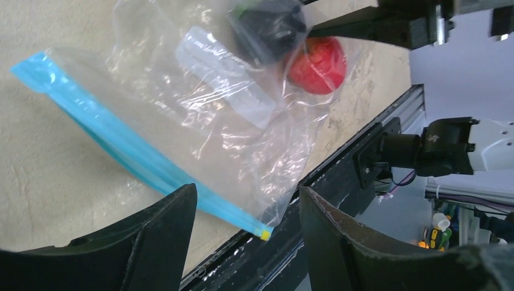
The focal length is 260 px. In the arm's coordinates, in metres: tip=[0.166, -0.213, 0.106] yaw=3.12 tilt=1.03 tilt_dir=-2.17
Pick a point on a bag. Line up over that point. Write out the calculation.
Bag: at (188, 105)
Spot straight below the gripper: (181, 174)
Gap right in the picture ≈ 0.016 m
Gap up in the picture ≈ 0.057 m
Picture right, in the arm's axes = (cos(yaw), sin(yaw)) = (cos(3.12), sin(3.12)) = (-1.000, 0.022)
Picture up, in the arm's axes = (-sin(yaw), cos(yaw)) = (-0.022, -1.000)
Move = gap right * picture right + gap up * picture up = 0.016 * (-1.000, 0.022) + 0.057 * (-0.022, -1.000) = (-0.017, -0.057) m
Goal = tip + move = (0.166, -0.213) + (-0.017, -0.057) = (0.149, -0.270) m
Length of the move = sqrt((-0.017)^2 + (-0.057)^2) = 0.059 m
Lined up to begin with (within 0.02 m)? 0.059 >= 0.02, so no
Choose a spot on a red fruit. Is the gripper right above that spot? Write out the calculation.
Red fruit: at (316, 74)
Spot straight below the gripper: (181, 174)
Gap right in the picture ≈ 0.145 m
Gap up in the picture ≈ 0.099 m
Picture right, in the arm's axes = (cos(yaw), sin(yaw)) = (cos(3.12), sin(3.12)) = (-1.000, 0.022)
Picture up, in the arm's axes = (-sin(yaw), cos(yaw)) = (-0.022, -1.000)
Move = gap right * picture right + gap up * picture up = 0.145 * (-1.000, 0.022) + 0.099 * (-0.022, -1.000) = (-0.147, -0.096) m
Goal = tip + move = (0.166, -0.213) + (-0.147, -0.096) = (0.019, -0.309) m
Length of the move = sqrt((-0.147)^2 + (-0.096)^2) = 0.176 m
Lined up (within 0.02 m)? 0.176 >= 0.02, so no
